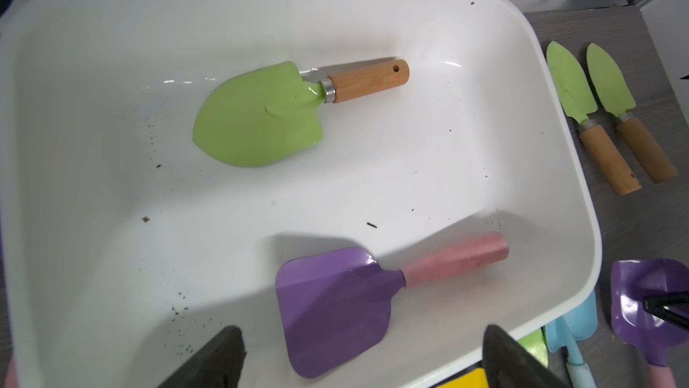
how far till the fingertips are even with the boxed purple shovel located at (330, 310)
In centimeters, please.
Still 7.4cm.

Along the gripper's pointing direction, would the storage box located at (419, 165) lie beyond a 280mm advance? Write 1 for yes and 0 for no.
0

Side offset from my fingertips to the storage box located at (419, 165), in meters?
Approximately 0.060m right.

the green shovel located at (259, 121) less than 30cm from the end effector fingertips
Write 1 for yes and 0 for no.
1

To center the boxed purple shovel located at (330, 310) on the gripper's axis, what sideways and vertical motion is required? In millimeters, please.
Shift 19mm left and 70mm down.

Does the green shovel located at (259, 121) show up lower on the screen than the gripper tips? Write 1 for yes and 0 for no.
0.

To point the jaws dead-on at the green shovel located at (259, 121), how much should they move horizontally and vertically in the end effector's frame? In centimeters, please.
The gripper should go 7.4cm left and 4.6cm up.

